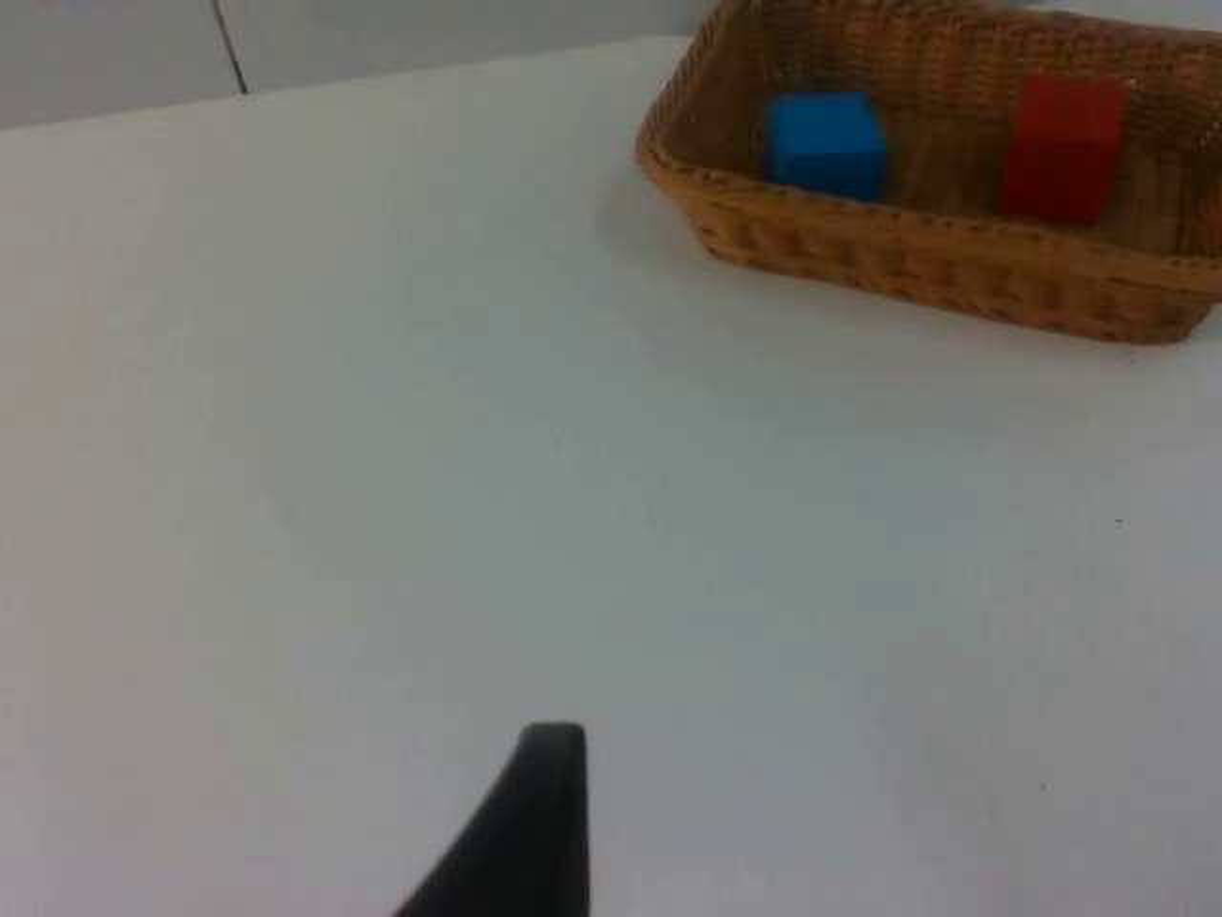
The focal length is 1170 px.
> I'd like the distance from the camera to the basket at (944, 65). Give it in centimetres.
Somewhere near 64.1 cm.
